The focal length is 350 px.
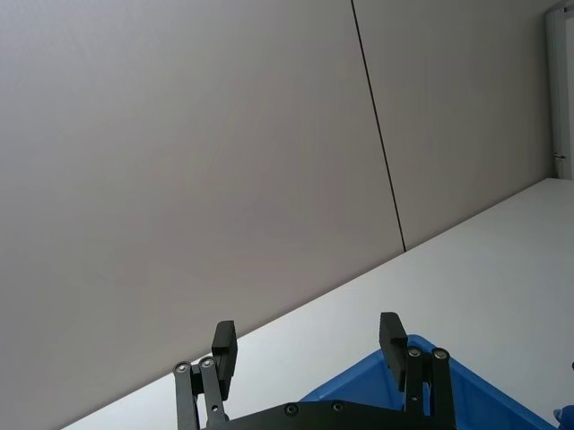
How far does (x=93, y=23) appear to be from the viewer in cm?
41.5

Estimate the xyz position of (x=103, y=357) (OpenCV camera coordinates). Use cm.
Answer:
(-25.1, 20.1, 47.5)

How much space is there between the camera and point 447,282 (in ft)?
1.79

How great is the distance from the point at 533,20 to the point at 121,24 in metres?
0.75

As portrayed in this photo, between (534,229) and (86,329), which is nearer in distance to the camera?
(86,329)

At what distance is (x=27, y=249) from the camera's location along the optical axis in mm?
419

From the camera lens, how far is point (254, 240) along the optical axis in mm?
544

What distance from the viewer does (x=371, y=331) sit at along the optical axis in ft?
1.60

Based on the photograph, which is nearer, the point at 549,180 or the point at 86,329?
the point at 86,329

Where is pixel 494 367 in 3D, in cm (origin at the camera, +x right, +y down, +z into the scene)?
(22.5, 17.3, 38.2)

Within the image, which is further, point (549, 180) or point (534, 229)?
point (549, 180)

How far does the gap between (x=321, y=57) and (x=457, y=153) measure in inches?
13.25

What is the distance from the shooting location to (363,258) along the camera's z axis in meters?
0.64

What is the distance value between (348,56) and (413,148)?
20.4 cm

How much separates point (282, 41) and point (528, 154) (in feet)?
1.96

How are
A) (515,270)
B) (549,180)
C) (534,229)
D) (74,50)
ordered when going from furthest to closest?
(549,180) → (534,229) → (515,270) → (74,50)

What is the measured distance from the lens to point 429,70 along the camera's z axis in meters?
0.62

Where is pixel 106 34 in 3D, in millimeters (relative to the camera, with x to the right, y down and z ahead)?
(-220, -211, 422)

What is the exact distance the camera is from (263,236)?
54.9 cm

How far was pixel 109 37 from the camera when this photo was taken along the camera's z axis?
424mm

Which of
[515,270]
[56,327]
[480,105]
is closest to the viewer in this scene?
[56,327]

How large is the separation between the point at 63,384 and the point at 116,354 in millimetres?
70

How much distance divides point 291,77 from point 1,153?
38.1 centimetres
